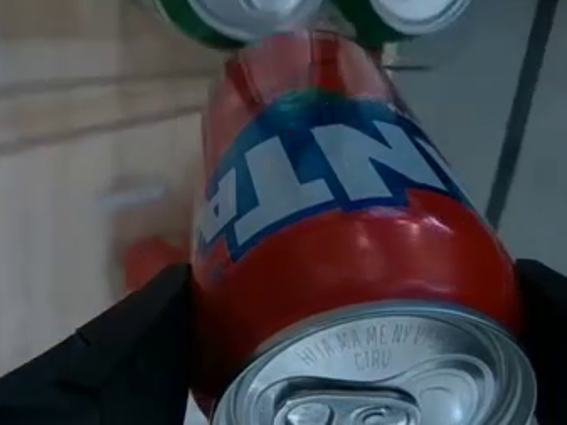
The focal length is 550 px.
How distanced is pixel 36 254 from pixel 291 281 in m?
0.277

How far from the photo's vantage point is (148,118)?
0.312 m

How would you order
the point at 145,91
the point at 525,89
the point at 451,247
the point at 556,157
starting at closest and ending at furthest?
1. the point at 451,247
2. the point at 145,91
3. the point at 525,89
4. the point at 556,157

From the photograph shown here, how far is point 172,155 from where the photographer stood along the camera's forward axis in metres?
0.325

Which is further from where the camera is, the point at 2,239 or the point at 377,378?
the point at 2,239

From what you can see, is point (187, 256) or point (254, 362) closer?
point (254, 362)

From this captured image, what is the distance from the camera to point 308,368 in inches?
3.23

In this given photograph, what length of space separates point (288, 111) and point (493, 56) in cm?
136.7

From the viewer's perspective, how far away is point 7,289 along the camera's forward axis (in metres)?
0.319

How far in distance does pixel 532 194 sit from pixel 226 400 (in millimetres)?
1646

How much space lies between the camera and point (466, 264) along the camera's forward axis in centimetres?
8.2

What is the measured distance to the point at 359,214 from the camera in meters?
0.084

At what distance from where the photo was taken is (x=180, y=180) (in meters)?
0.334

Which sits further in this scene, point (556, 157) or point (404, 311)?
point (556, 157)

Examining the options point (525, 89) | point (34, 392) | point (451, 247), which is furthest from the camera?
point (525, 89)

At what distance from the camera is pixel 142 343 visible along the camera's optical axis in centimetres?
7.4

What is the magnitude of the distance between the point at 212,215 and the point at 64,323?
27.7cm

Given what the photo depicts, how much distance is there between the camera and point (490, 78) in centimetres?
134.1

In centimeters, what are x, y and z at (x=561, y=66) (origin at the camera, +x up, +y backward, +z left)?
(38.8, -142.2, -73.6)

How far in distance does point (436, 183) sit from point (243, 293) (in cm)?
3.7

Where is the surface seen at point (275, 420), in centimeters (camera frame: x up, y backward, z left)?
(-3.2, -8.6, 0.1)

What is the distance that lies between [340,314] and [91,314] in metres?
0.301

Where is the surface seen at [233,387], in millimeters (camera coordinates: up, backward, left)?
(-25, -81, 7)
